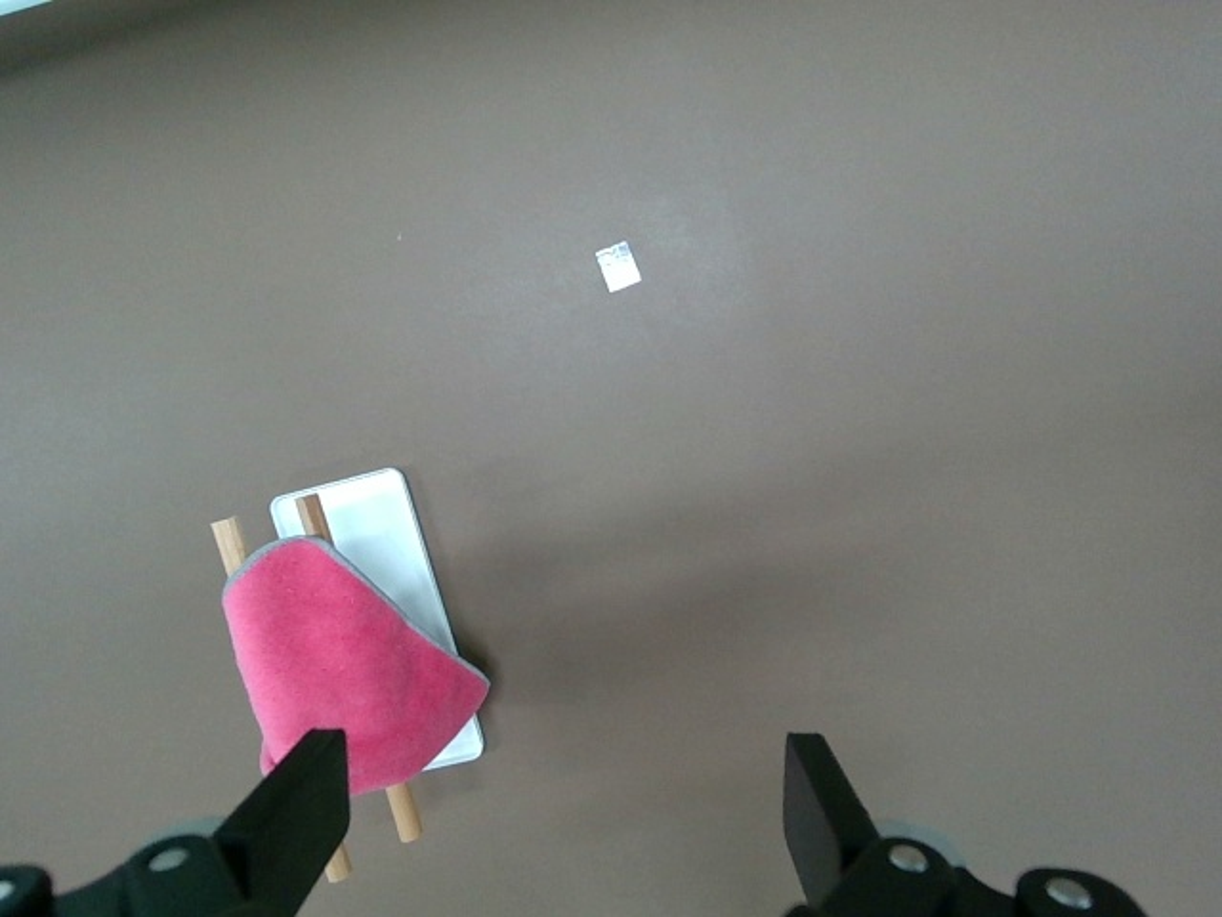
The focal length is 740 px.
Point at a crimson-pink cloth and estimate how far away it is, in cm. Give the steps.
Pixel: (329, 654)
Endpoints: (223, 595), (422, 765)
Size in the image = sqrt((422 - 223)^2 + (765 - 595)^2) = 262 px
Real size ≈ 16.9 cm
Depth = focal length * real size / size in the image = 740 * 16.9 / 262 = 47.7 cm
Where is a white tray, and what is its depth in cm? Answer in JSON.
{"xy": [371, 514], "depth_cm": 56.6}
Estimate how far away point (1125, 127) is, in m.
0.51
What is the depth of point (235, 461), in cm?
56.9
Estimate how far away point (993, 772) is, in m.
0.58
